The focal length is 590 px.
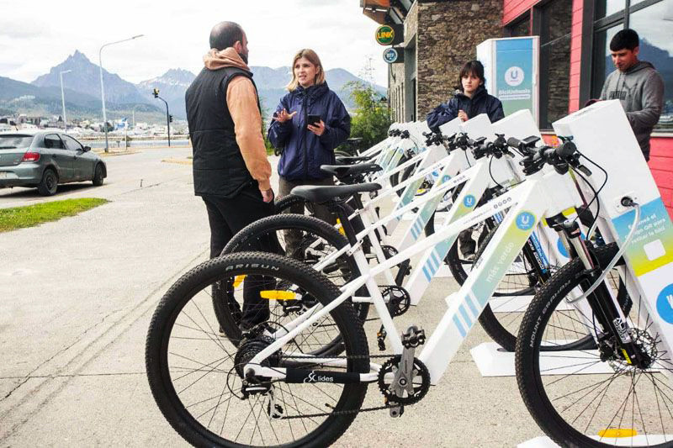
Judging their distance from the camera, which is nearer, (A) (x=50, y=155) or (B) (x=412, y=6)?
(A) (x=50, y=155)

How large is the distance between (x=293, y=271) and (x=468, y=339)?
201cm

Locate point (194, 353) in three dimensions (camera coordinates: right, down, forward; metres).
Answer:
(-0.92, 0.84, 3.79)

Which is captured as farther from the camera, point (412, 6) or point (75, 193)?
point (412, 6)

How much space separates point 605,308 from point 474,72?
3.85m

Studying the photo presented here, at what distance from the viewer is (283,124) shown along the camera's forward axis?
15.3 ft

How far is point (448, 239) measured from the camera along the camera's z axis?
3592mm

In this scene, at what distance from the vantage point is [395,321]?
4391 millimetres

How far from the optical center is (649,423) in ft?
9.03

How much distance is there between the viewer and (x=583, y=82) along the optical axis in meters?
8.71

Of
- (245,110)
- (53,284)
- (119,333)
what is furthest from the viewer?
(53,284)

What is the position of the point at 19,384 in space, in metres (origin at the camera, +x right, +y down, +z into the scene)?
(-1.85, 0.94, 3.42)

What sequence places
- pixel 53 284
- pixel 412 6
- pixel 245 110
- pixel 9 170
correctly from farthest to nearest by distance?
1. pixel 412 6
2. pixel 9 170
3. pixel 53 284
4. pixel 245 110

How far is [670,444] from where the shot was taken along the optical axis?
240cm

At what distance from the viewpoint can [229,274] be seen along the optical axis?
7.77ft

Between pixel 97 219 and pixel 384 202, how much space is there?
469 cm

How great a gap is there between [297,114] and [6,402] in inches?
111

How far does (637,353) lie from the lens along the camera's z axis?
2387mm

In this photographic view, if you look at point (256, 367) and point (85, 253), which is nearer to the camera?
point (256, 367)

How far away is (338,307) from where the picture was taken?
7.75 feet

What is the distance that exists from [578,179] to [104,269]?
202 inches

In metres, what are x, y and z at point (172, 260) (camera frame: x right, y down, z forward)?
(-1.82, 0.41, 6.52)

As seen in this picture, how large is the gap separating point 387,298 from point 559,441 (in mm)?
1402
